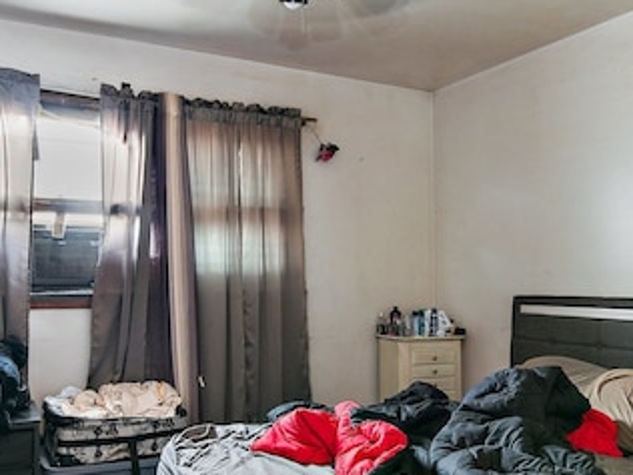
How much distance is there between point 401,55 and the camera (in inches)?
147

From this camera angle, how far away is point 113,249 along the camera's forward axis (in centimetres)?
321

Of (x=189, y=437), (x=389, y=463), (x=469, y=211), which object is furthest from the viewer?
(x=469, y=211)

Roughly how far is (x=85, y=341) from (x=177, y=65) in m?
1.70

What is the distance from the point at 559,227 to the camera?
354 cm

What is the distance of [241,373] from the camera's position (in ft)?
11.3

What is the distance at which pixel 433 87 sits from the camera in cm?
439

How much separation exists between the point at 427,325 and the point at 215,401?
5.00 feet

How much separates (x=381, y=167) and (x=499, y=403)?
2407 mm

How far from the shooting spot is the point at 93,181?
329 cm

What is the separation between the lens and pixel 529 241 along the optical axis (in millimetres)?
3699

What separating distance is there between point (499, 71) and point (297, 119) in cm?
132

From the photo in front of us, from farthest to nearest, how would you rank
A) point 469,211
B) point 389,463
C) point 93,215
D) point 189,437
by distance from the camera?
point 469,211, point 93,215, point 189,437, point 389,463

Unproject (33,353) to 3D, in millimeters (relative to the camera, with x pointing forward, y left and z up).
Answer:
(3034, 1517, -623)

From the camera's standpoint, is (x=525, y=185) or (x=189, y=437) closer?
(x=189, y=437)

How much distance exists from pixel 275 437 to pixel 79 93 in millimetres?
2198

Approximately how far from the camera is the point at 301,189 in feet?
12.7

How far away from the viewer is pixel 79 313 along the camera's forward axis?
317 cm

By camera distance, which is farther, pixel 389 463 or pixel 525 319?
pixel 525 319

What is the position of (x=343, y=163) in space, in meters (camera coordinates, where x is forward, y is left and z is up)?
(4.12, -0.17, 0.49)

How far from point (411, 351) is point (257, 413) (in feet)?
3.54

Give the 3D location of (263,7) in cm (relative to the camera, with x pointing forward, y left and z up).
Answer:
(301, 27, 113)

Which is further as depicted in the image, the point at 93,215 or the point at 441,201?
the point at 441,201
